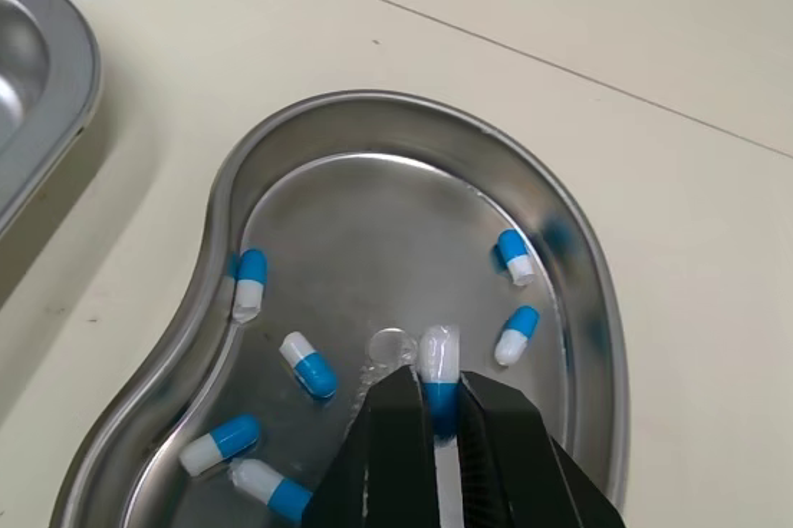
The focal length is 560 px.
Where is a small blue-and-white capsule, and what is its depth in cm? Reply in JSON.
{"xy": [513, 250], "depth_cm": 17.6}
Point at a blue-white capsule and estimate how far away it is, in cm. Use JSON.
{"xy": [519, 327], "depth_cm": 16.4}
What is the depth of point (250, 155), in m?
0.150
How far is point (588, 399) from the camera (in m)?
0.157
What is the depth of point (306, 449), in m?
0.142
